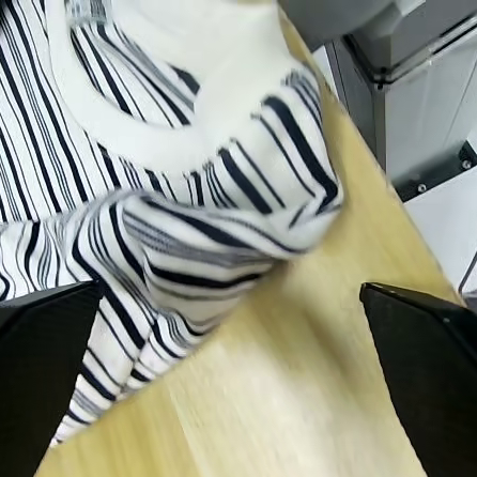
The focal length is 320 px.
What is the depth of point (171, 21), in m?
0.113
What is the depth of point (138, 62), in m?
0.125
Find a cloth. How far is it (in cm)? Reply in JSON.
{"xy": [21, 198], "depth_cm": 15.6}
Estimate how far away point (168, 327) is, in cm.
12.0
